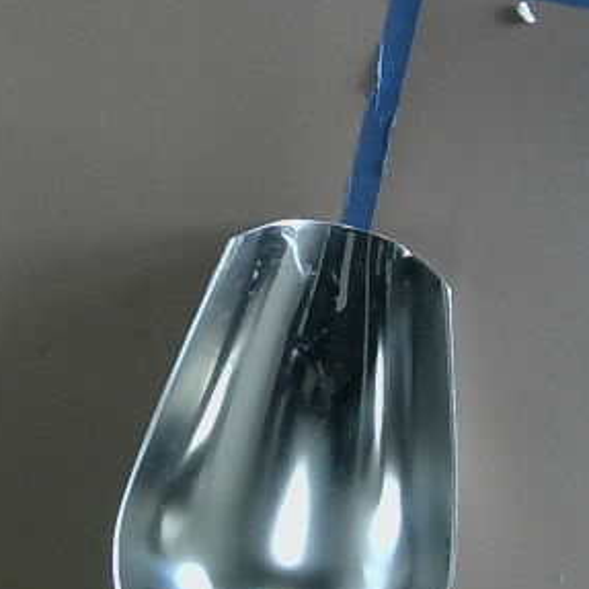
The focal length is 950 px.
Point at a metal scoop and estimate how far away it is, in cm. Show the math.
Position in the image: (284, 546)
Endpoints: (126, 494), (454, 494)
Span in the image = 454 - 126 = 328 px
Actual span ~ 9.8 cm
Distance = focal length * actual span / span in the image = 950 * 9.8 / 328 = 28.4 cm
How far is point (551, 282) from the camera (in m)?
0.305
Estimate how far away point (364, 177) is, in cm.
30.8
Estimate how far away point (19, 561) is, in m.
0.315
